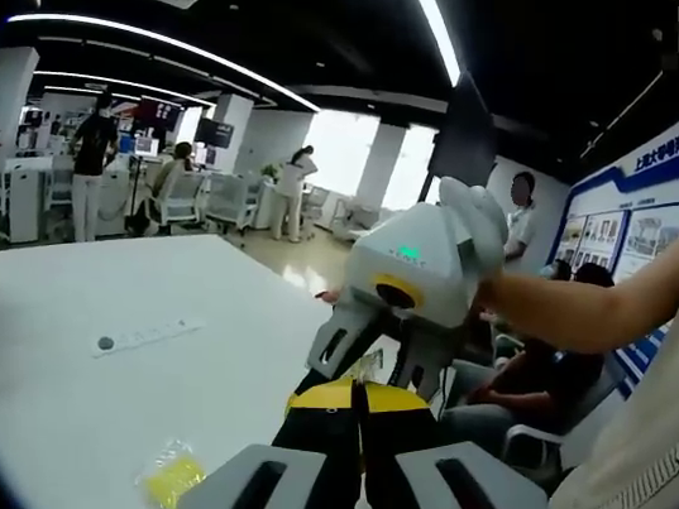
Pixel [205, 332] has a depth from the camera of 0.567 m.
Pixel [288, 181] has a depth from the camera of 3.918 m.
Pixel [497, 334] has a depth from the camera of 1.482 m.
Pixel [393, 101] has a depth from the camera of 3.804 m.
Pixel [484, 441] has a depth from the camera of 0.677 m.
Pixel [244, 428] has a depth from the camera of 0.364 m.
